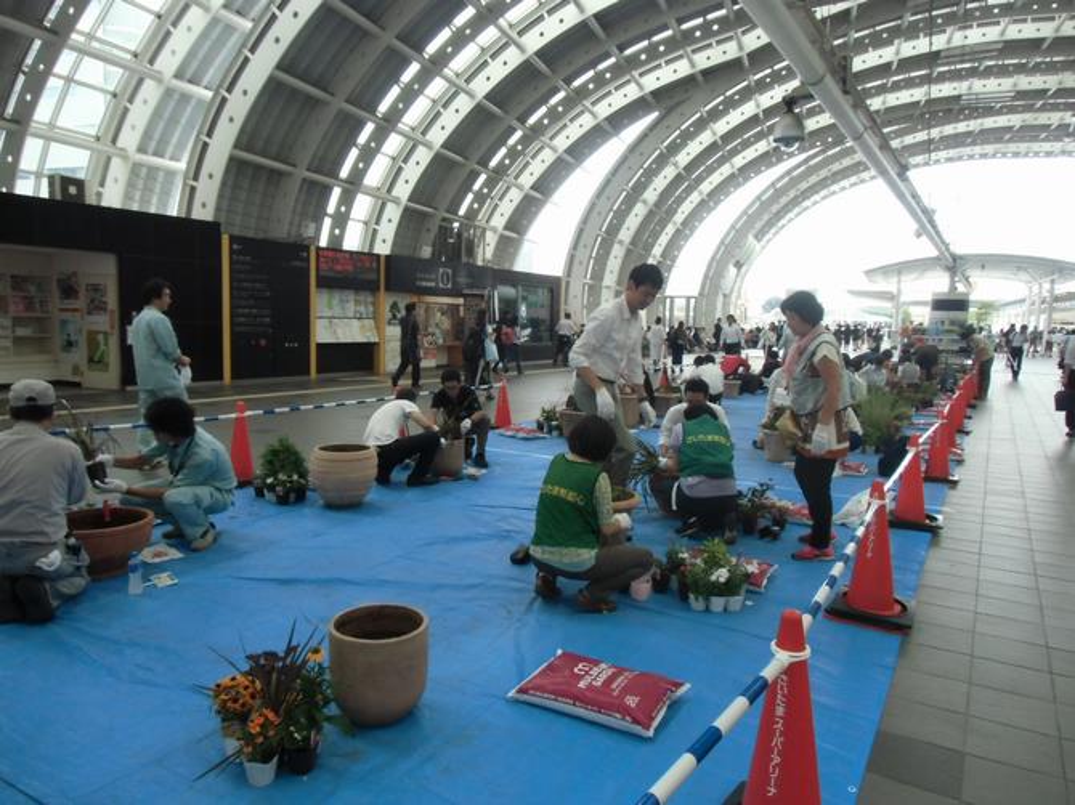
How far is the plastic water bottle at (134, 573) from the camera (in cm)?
394.9
